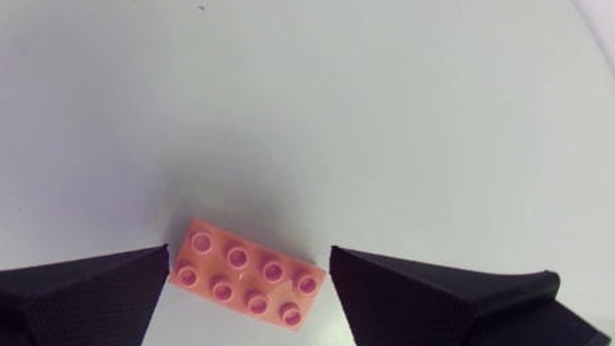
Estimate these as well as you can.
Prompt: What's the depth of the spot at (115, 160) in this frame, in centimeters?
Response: 13.2

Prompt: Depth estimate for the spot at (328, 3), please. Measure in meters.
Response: 0.166

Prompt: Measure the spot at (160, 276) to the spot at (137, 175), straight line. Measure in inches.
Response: 2.4

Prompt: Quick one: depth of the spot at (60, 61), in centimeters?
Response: 12.9

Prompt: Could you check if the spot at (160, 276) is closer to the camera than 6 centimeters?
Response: no

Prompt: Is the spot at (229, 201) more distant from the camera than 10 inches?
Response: no

